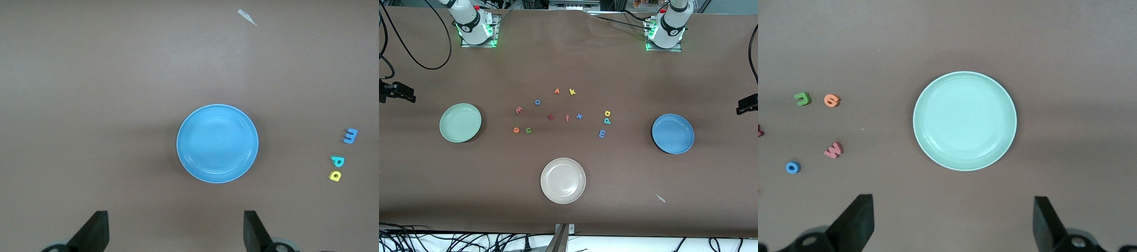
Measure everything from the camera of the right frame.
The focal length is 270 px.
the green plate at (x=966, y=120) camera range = 540 millimeters.
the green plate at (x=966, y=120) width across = 200 millimeters.
